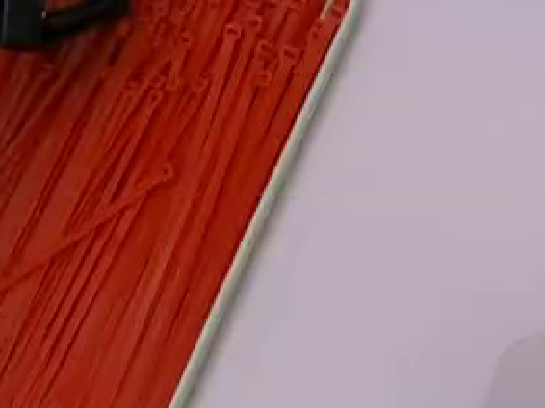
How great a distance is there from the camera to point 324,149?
0.38m

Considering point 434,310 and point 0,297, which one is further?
point 0,297

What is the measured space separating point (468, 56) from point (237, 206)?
0.445ft

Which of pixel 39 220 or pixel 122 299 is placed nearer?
pixel 122 299

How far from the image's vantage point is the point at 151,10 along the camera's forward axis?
44.6cm

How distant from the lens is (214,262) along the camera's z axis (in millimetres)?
370

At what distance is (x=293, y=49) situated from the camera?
0.40 meters

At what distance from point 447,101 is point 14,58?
0.26m

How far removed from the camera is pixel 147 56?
435 millimetres

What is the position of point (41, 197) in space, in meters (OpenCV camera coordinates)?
(-0.125, -0.003, 0.427)

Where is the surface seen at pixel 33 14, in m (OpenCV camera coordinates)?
(-0.108, -0.086, 0.366)

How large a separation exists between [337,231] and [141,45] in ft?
0.53

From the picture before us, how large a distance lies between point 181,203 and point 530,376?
0.645 feet

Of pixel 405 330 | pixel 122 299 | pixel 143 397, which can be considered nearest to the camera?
pixel 405 330

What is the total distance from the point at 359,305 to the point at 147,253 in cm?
11.4

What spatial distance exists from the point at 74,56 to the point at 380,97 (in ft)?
0.61

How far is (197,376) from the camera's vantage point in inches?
14.19

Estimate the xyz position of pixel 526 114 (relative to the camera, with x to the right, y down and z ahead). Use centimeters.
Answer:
(11.9, -4.2, 34.8)

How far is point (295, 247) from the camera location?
36.7cm

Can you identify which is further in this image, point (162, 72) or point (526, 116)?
point (162, 72)

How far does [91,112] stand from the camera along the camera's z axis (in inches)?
17.08

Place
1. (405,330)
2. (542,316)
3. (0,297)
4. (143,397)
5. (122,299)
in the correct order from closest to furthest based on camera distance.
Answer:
(542,316)
(405,330)
(143,397)
(122,299)
(0,297)

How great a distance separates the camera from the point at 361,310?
1.125 ft
